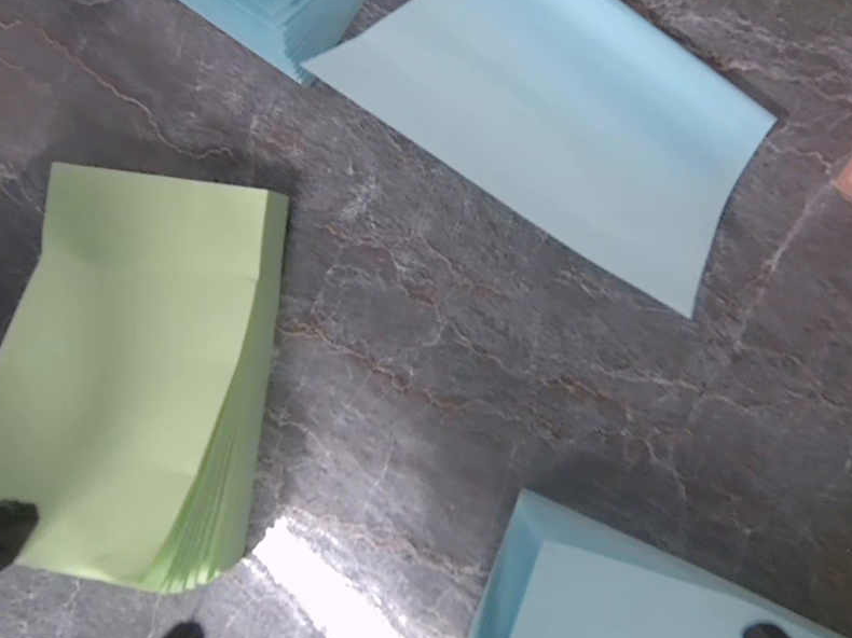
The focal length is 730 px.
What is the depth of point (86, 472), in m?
0.154
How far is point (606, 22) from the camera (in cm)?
15.7
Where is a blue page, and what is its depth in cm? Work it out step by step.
Location: (517, 67)
Edges: (494, 195), (624, 3)
Apparent span = √((624 - 494)² + (195 - 3)²) = 232 px
True span ≈ 4.7 cm
Distance from the camera = focal length · true span / apparent span = 730 · 4.7 / 232 = 14.8 cm
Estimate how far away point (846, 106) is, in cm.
15.8
